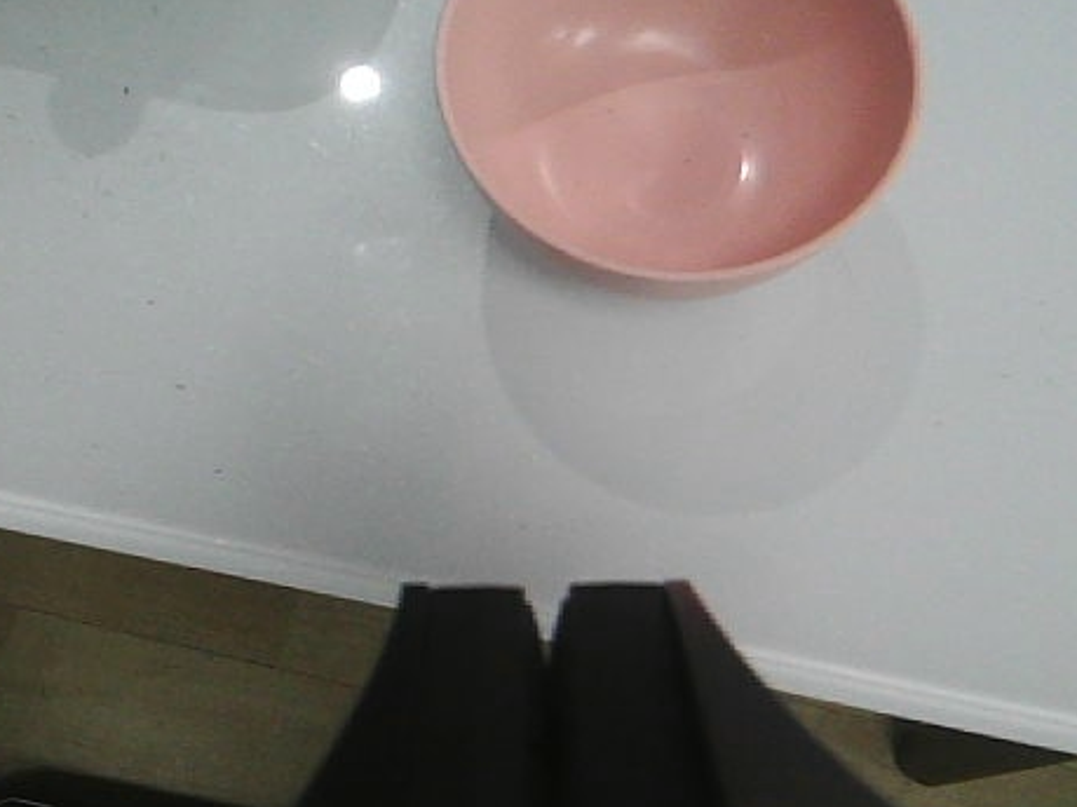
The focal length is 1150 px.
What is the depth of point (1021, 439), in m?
0.350
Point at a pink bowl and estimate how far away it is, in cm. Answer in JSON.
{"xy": [676, 57], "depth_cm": 38.1}
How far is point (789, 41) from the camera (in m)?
0.371
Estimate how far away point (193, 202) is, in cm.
37.5
